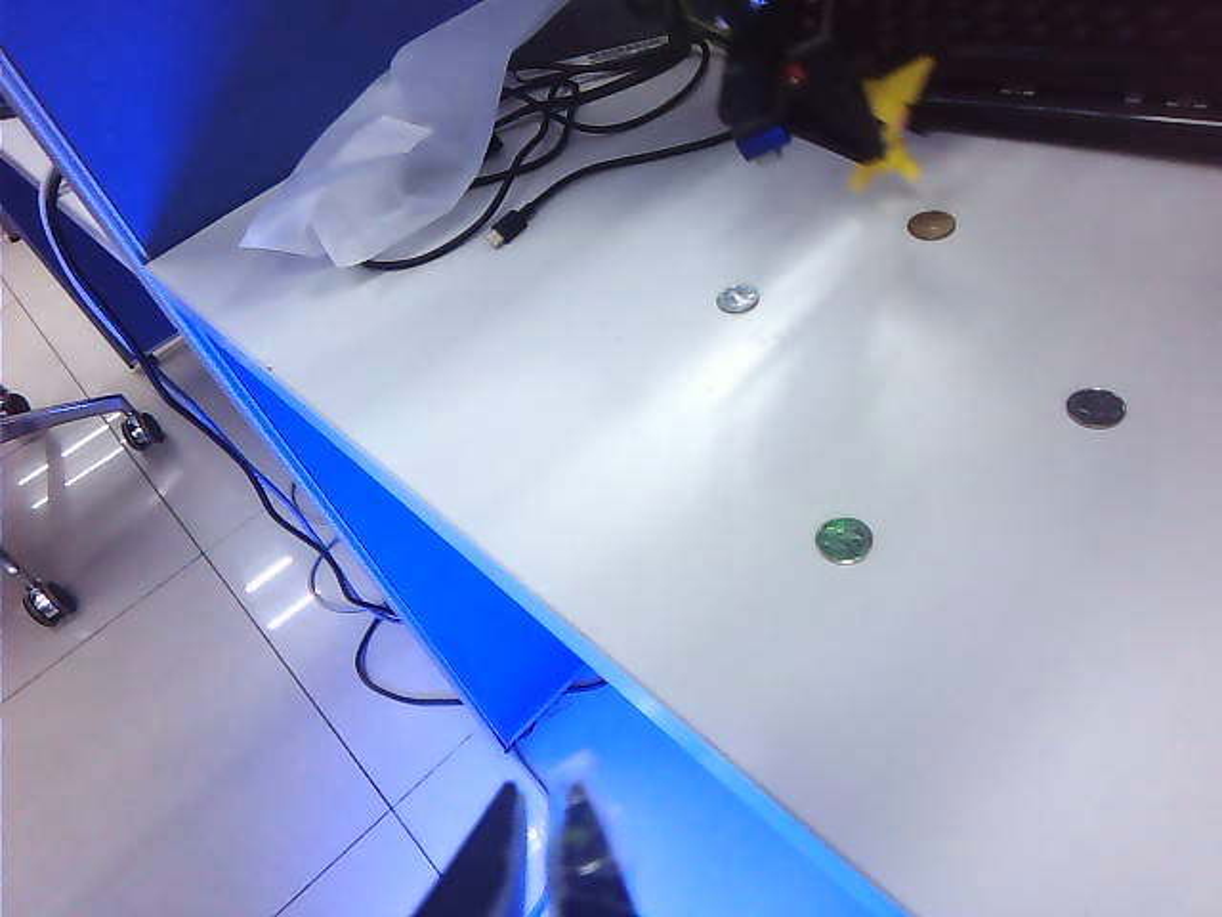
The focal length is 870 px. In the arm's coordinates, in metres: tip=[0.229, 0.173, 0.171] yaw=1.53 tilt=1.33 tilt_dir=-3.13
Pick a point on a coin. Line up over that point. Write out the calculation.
Coin: pixel (930, 224)
Where the gripper would land: below the image
Error right in the image ≈ 0.116 m
Error up in the image ≈ 0.316 m
Image right, in the arm's axes = (cos(yaw), sin(yaw)) = (cos(1.53), sin(1.53)) = (0.041, 0.999)
Image up, in the arm's axes = (-sin(yaw), cos(yaw)) = (-0.999, 0.041)
Move = error right · image right + error up · image up = 0.116 · (0.041, 0.999) + 0.316 · (-0.999, 0.041) = (-0.311, 0.129) m
New position = tip + move = (0.229, 0.173) + (-0.311, 0.129) = (-0.082, 0.302) m
Length of the move = √((-0.311)² + 0.129²) = 0.337 m
Already lined up (within 0.02 m)? 0.337 ≥ 0.02, so no
